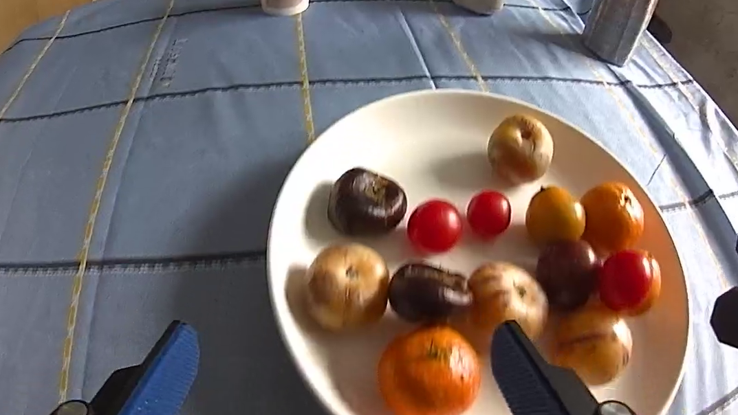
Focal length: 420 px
If the aim is to nudge the dark purple wrinkled fruit near (569, 263) so it ends up further from the red cherry tomato near (435, 226), should the gripper contact the dark purple wrinkled fruit near (569, 263) on its left or right side from the camera's perspective? left
If the dark purple wrinkled fruit near (569, 263) were moved halfway toward the red cherry tomato near (435, 226), would it then be right of the red cherry tomato near (435, 226) in the camera's view? yes
